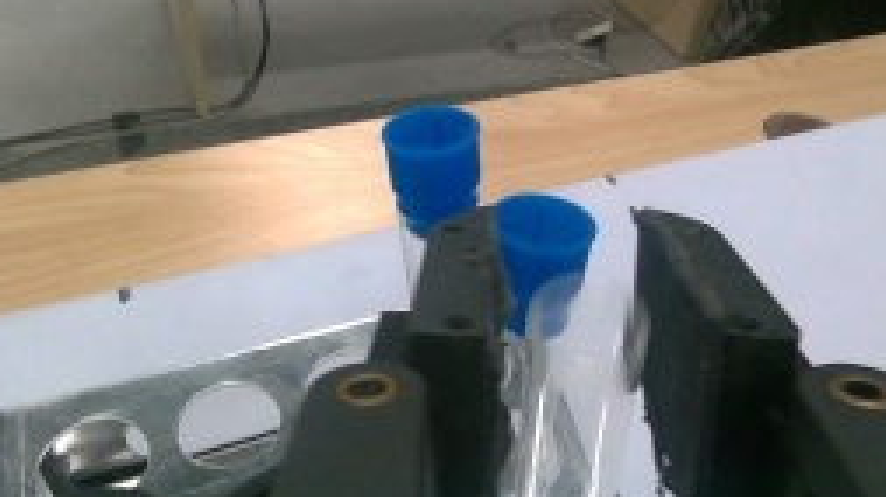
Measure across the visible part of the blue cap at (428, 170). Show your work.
True size ≈ 1.3 cm
Edge pixels: (390, 178), (476, 161)
Apparent size = √((476 - 390)² + (178 - 161)²) = 88 px
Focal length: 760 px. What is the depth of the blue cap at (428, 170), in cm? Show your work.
Distance = focal length × true size / apparent size = 760 × 1.3 / 88 = 11.2 cm
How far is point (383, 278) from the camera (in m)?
0.276
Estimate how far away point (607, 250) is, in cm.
30.1
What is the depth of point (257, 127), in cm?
149.2
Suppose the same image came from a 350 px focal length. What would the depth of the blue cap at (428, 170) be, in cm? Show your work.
Distance = focal length × true size / apparent size = 350 × 1.3 / 88 = 5.2 cm
